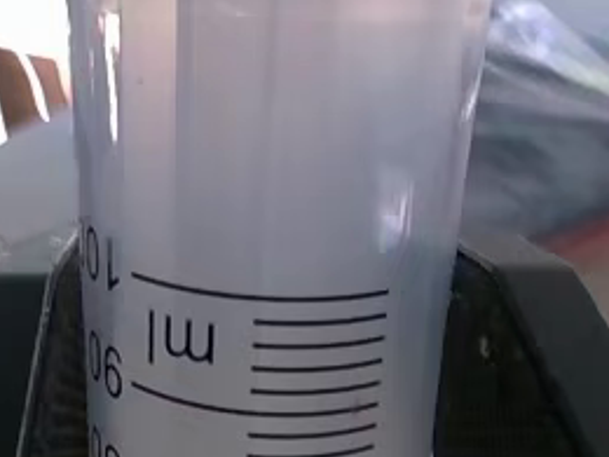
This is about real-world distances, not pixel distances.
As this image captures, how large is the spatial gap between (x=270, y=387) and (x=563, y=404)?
22 millimetres

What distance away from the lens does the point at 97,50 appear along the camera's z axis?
0.074m

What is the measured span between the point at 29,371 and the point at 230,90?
2.6cm

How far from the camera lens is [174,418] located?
0.261 ft

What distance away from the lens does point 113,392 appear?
8.2 cm

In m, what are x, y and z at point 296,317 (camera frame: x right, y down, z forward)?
(-0.001, 0.007, 0.076)

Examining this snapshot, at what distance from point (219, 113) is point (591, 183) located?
46.3 centimetres

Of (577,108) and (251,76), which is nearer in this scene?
(251,76)

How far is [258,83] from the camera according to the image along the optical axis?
2.78 inches

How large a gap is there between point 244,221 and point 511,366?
24 millimetres

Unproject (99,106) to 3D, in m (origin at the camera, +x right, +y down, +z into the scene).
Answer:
(-0.017, -0.010, 0.075)

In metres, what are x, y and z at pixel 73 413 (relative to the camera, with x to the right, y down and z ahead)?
(-0.021, 0.017, 0.081)

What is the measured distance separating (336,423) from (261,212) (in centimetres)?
2.0

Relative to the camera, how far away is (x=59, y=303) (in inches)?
3.09

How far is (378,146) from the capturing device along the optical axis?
74 mm

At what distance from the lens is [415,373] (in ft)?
0.274

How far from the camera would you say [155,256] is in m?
0.076

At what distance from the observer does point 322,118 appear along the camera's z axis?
0.072 meters

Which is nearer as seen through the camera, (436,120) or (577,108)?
(436,120)

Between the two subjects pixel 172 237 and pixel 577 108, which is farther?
pixel 577 108
